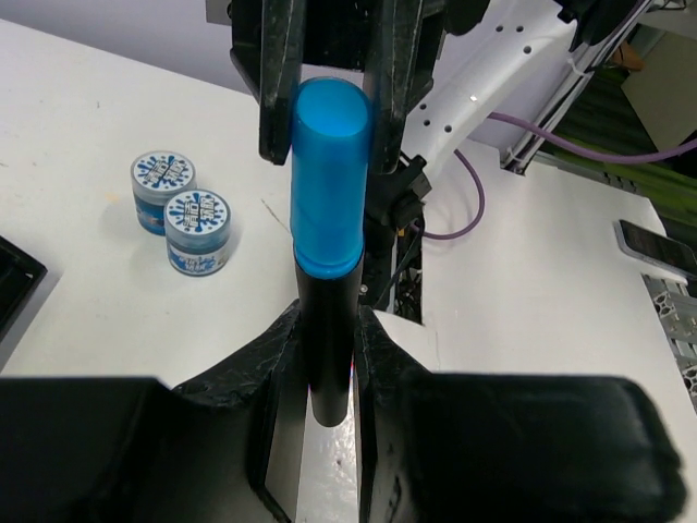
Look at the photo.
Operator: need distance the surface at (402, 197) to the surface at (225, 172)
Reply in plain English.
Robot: Roughly 25.8cm in a straight line.
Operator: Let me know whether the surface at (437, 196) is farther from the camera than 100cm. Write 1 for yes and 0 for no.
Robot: 0
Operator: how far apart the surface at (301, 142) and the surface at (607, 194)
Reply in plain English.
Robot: I get 86.4cm.
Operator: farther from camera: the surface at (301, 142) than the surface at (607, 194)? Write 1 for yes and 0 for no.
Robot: 0
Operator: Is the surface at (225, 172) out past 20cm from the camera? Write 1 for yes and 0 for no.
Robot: 1
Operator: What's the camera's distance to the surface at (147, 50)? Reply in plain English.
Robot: About 68.0cm.
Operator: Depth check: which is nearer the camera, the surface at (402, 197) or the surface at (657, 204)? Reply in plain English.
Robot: The surface at (402, 197), it seems.
